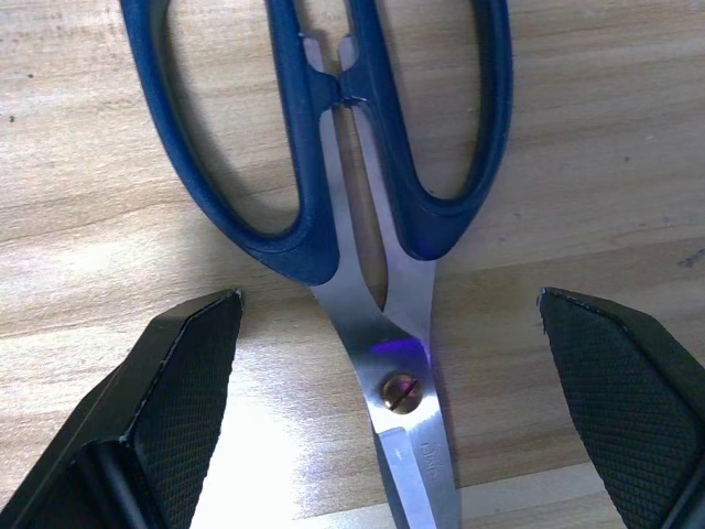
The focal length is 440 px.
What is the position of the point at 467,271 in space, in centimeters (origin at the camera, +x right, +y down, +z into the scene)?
(3.1, 0.0, 11.4)

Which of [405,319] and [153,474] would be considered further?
[405,319]

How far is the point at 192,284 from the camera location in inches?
4.26

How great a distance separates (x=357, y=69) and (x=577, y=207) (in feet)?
0.230

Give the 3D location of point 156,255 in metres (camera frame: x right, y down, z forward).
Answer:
(-0.047, -0.004, 0.107)

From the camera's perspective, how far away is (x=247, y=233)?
10.3 centimetres

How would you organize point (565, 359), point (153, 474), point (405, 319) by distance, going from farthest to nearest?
point (405, 319), point (565, 359), point (153, 474)

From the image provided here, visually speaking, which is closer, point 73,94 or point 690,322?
point 73,94

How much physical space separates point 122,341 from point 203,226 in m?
0.036

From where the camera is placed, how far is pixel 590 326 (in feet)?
0.269

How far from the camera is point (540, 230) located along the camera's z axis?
11.7 cm

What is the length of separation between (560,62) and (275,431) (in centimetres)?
12.5

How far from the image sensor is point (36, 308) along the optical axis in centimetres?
10.7

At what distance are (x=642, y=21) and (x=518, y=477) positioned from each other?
0.133 m

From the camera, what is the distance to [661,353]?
68mm

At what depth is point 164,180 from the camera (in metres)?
0.105

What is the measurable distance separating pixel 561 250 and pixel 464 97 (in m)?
0.049

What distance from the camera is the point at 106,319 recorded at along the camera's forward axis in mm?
108

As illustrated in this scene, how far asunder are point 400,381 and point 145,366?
0.225ft

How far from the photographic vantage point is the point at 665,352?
0.068 metres

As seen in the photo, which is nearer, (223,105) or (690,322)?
(223,105)

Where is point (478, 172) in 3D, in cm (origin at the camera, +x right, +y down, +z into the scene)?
(3.3, -2.5, 11.1)

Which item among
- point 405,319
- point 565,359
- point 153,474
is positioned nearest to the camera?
point 153,474
